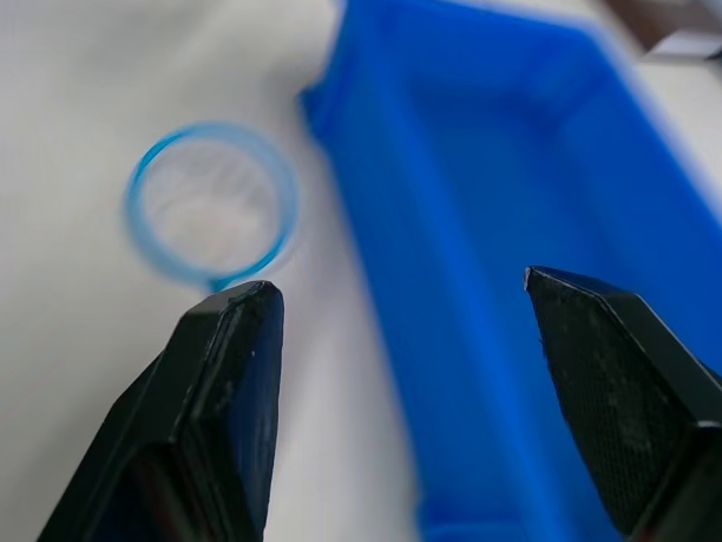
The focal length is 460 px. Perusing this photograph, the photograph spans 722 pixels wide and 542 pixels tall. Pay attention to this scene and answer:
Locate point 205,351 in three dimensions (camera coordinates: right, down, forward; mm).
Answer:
(-21, 11, 64)

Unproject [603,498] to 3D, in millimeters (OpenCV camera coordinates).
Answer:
(37, 35, 70)

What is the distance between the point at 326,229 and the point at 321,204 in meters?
0.015

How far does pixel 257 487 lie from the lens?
0.070 meters

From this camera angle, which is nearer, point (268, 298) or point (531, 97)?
point (268, 298)

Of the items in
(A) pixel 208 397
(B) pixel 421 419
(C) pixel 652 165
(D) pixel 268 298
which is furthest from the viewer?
(C) pixel 652 165

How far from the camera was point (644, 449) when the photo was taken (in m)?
0.061

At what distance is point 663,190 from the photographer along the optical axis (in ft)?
0.863

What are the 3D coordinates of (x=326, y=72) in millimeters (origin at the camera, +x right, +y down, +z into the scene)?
(-18, -103, 240)

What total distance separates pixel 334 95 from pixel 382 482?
183mm

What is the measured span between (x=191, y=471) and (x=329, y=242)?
18.2 centimetres

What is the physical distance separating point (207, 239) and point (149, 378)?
162mm

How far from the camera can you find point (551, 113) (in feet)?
1.058

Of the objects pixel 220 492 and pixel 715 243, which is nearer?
pixel 220 492

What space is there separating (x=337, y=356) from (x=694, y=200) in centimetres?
21.3

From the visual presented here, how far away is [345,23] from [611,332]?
8.09 inches

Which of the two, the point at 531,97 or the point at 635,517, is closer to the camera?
the point at 635,517

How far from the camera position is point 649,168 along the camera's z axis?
270 millimetres

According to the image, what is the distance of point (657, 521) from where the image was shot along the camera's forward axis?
0.199 feet

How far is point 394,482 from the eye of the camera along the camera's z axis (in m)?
0.189

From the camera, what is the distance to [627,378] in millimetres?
63

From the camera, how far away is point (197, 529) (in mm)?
61

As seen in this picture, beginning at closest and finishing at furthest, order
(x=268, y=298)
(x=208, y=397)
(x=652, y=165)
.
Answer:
(x=208, y=397)
(x=268, y=298)
(x=652, y=165)
